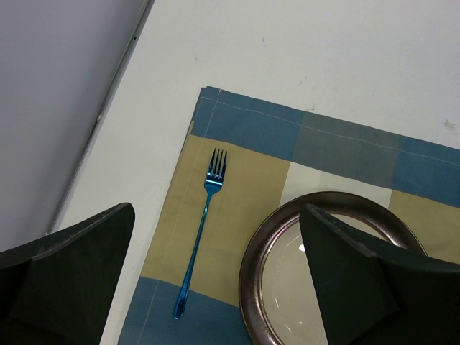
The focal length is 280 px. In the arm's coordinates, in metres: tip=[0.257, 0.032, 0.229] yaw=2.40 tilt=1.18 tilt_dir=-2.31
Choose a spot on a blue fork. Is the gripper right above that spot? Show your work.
Blue fork: at (213, 176)
Going straight down, the gripper lands at: (223, 240)
Offset right in the image ~ -0.013 m
Offset up in the image ~ 0.081 m
Image right, in the arm's axes = (cos(yaw), sin(yaw)) = (cos(2.40), sin(2.40)) = (-0.737, 0.675)
Image up, in the arm's axes = (-sin(yaw), cos(yaw)) = (-0.675, -0.737)
Move = offset right * image right + offset up * image up = -0.013 * (-0.737, 0.675) + 0.081 * (-0.675, -0.737) = (-0.045, -0.068) m
New position = tip + move = (0.257, 0.032) + (-0.045, -0.068) = (0.212, -0.036) m
Length of the move = sqrt((-0.045)**2 + (-0.068)**2) = 0.082 m
Lined up (within 0.02 m)? 0.082 >= 0.02, so no
